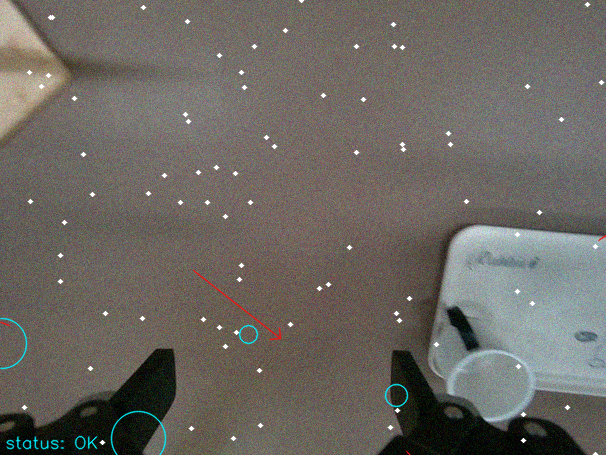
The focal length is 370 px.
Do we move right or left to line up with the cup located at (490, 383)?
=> I'd say right.
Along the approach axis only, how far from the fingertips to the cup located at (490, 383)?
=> It's 29.1 cm.
